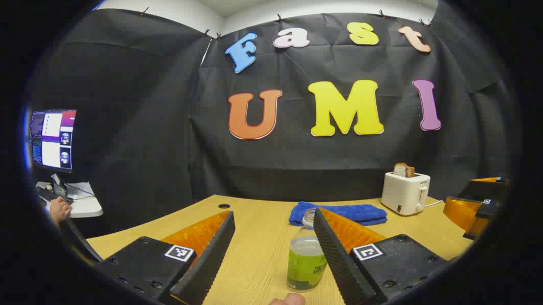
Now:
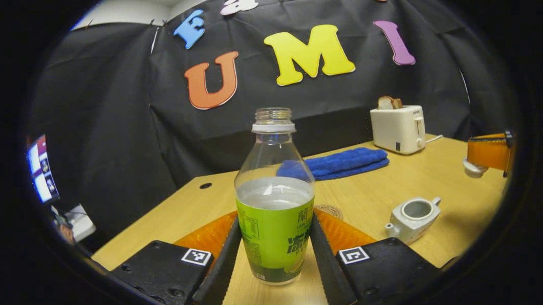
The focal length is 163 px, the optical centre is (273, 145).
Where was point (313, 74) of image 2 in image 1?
[345, 131]
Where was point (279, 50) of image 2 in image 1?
[319, 100]
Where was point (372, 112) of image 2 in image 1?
[386, 175]
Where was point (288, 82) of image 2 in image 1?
[321, 133]
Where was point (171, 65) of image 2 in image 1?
[217, 85]
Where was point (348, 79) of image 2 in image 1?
[374, 140]
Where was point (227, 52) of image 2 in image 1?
[272, 89]
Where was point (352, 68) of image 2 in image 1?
[381, 130]
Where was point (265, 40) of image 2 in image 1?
[309, 87]
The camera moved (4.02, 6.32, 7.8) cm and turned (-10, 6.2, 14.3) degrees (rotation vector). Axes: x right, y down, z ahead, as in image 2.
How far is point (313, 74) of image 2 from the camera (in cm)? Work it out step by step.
Match in image 1: (345, 131)
Lens distortion: too large to triangulate
Estimated depth ≈ 56.7 cm
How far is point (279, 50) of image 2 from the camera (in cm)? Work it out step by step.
Match in image 1: (319, 100)
Lens distortion: too large to triangulate
Estimated depth ≈ 56.7 cm
